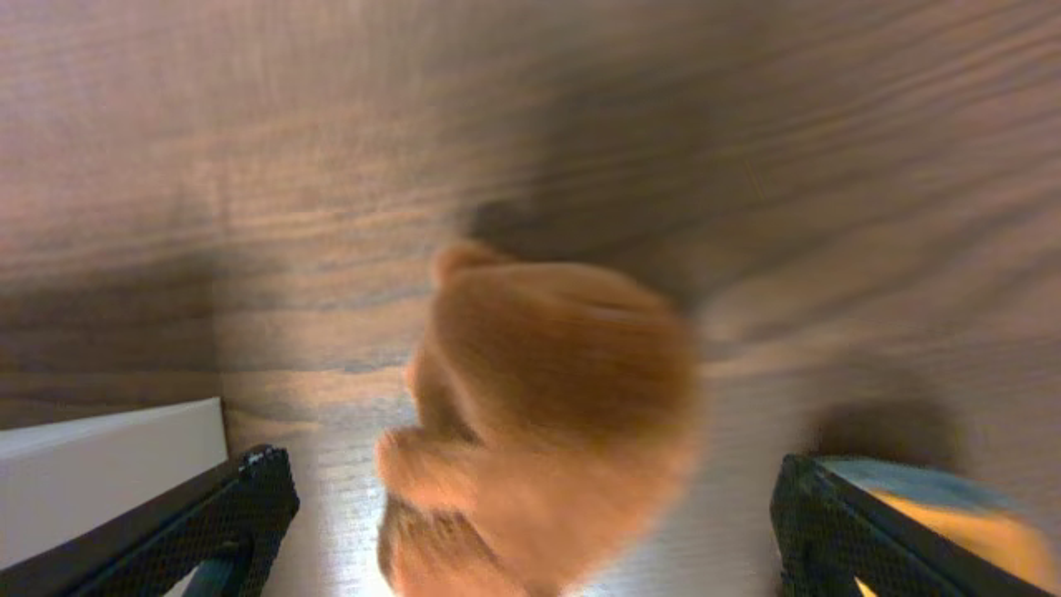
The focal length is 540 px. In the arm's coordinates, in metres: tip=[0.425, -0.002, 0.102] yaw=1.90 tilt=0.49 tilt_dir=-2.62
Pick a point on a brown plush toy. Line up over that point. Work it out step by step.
Brown plush toy: pixel (542, 463)
Where the gripper would land: (539, 450)
Gap right in the image ≈ 0.001 m
Gap up in the image ≈ -0.003 m
Image right, in the arm's axes = (cos(yaw), sin(yaw)) = (cos(1.90), sin(1.90)) = (-0.323, 0.946)
Image up, in the arm's axes = (-sin(yaw), cos(yaw)) = (-0.946, -0.323)
Move = gap right × image right + gap up × image up = 0.001 × (-0.323, 0.946) + (-0.003) × (-0.946, -0.323) = (0.003, 0.002) m
Target = tip + move = (0.425, -0.002) + (0.003, 0.002) = (0.428, 0.000) m
Length of the move = √(0.003² + 0.002²) = 0.004 m
Lined up to begin with (within 0.02 m)? 0.004 < 0.02, so yes
